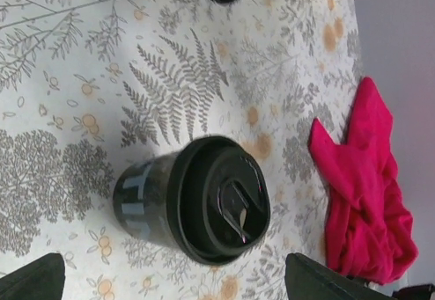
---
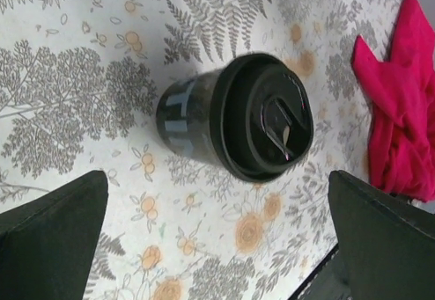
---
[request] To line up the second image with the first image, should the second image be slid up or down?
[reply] Down
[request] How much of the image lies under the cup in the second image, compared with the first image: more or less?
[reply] More
